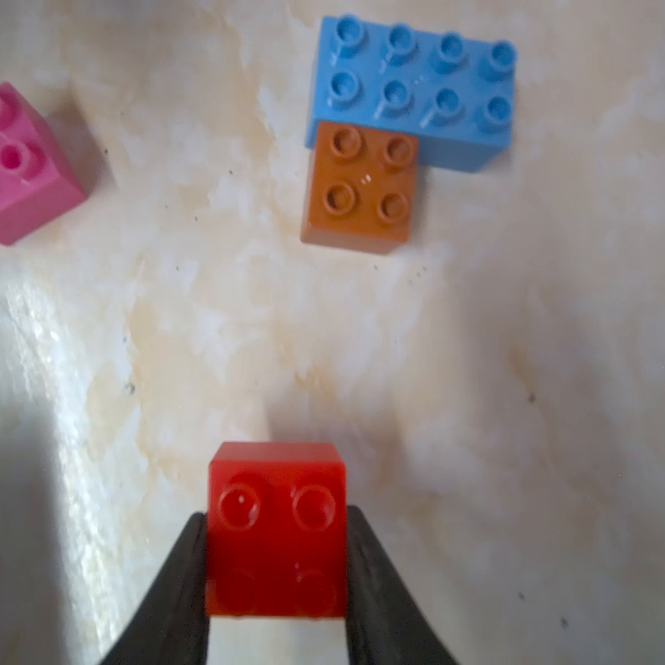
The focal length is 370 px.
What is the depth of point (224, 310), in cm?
12.8
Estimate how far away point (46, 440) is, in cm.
12.2
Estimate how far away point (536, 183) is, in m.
0.139
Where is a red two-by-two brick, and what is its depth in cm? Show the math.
Pixel: (277, 486)
Opposite edges: (207, 529), (345, 531)
Size in the image = √((345 − 207)² + (531 − 529)²) = 138 px
Actual size ≈ 3.0 cm
Depth = focal length × actual size ÷ size in the image = 370 × 3.0 ÷ 138 = 8.0 cm
